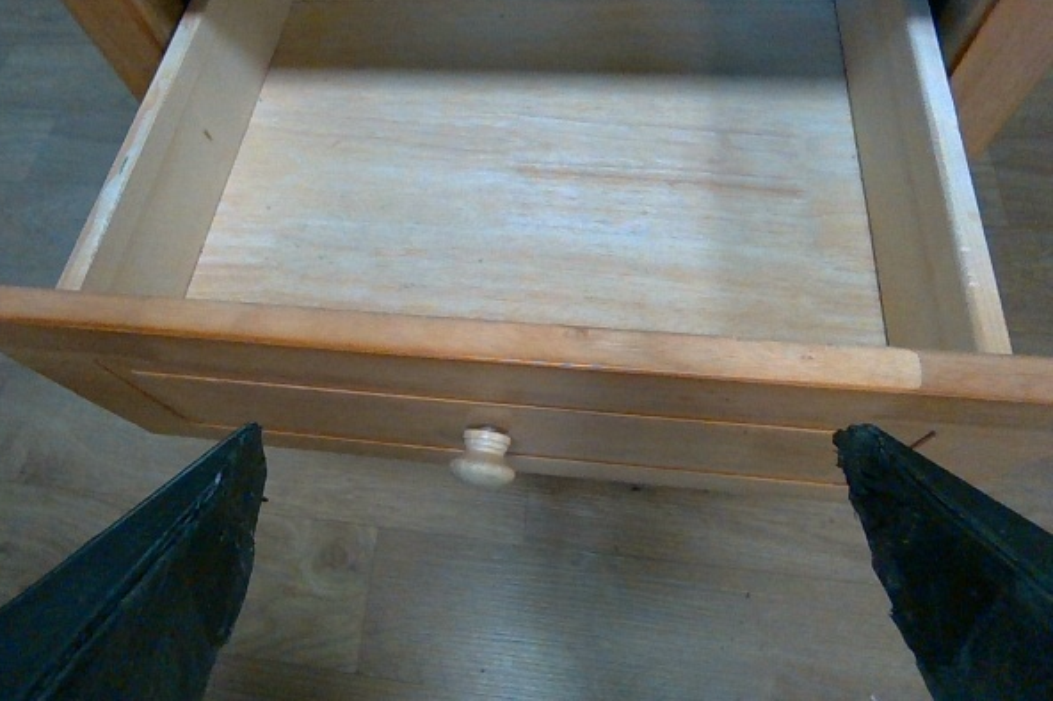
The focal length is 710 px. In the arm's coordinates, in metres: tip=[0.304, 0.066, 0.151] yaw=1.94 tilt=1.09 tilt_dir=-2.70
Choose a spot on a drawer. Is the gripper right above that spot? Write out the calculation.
Drawer: at (450, 351)
Where the gripper would land: (581, 671)
Offset right in the image ~ -0.030 m
Offset up in the image ~ 0.061 m
Image right, in the arm's axes = (cos(yaw), sin(yaw)) = (cos(1.94), sin(1.94)) = (-0.361, 0.933)
Image up, in the arm's axes = (-sin(yaw), cos(yaw)) = (-0.933, -0.361)
Move = offset right * image right + offset up * image up = -0.030 * (-0.361, 0.933) + 0.061 * (-0.933, -0.361) = (-0.046, -0.050) m
Target = tip + move = (0.304, 0.066) + (-0.046, -0.050) = (0.258, 0.016) m
Distance to move = sqrt((-0.046)**2 + (-0.050)**2) = 0.068 m
Lined up (within 0.02 m)? 0.068 >= 0.02, so no
